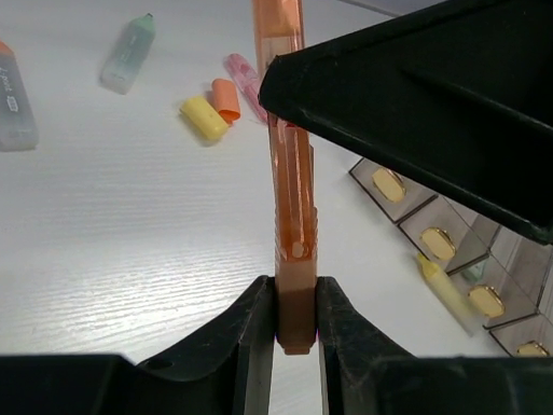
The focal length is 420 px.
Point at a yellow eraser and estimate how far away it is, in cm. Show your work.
Location: (195, 108)
Edge pixels: (188, 99), (221, 135)
Span in the image = √((221 − 188)² + (135 − 99)²) = 49 px
True span ≈ 4.2 cm
Distance from the camera = focal length × true span ÷ span in the image = 420 × 4.2 ÷ 49 = 36.0 cm
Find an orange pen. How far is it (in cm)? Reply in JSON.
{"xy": [277, 4], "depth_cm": 10.5}
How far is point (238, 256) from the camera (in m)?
0.34
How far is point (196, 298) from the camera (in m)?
0.31
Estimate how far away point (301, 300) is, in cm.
12.6
